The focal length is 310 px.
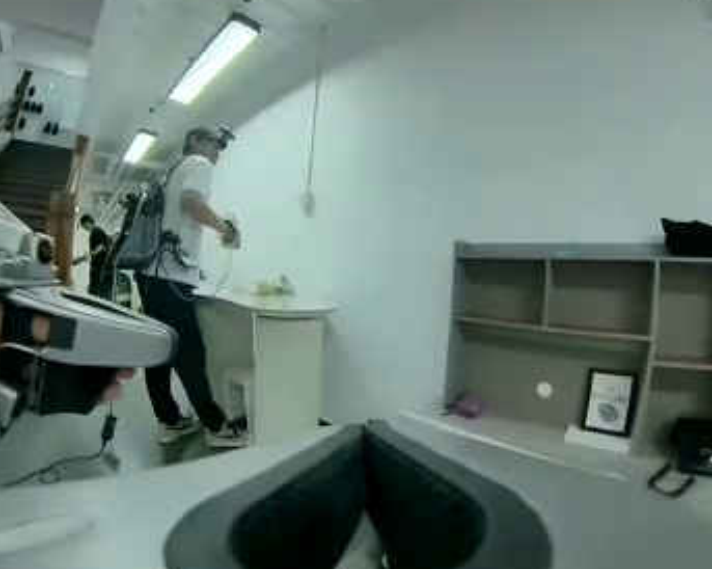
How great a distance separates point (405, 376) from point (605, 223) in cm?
96.9

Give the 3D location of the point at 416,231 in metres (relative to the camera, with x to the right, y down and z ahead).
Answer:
(0.257, -0.226, 1.313)

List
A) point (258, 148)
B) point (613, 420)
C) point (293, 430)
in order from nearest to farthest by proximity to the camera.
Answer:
point (613, 420), point (293, 430), point (258, 148)

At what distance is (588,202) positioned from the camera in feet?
2.826

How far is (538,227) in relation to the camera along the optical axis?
976 mm

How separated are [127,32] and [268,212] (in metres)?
1.847

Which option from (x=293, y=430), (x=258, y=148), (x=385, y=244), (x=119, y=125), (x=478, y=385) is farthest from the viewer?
(x=119, y=125)

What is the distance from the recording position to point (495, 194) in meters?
1.079

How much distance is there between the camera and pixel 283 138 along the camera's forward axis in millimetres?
2021

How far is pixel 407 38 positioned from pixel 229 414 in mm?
2262

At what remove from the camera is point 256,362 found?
4.129 feet

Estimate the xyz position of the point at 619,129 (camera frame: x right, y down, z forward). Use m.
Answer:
(0.864, -0.499, 0.773)

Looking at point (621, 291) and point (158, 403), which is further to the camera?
point (158, 403)

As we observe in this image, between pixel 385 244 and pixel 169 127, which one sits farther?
pixel 169 127

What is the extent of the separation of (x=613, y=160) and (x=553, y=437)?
0.907 m

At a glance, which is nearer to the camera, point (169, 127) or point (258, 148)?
point (258, 148)

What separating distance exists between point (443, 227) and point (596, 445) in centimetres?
94.0

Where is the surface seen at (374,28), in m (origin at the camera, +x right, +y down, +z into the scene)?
(0.102, -1.480, 1.494)

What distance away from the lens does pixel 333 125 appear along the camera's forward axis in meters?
1.689

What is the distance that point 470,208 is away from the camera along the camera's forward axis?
45.24 inches

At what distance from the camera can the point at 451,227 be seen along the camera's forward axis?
47.30 inches

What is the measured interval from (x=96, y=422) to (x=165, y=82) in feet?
9.434

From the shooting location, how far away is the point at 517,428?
3.017 ft
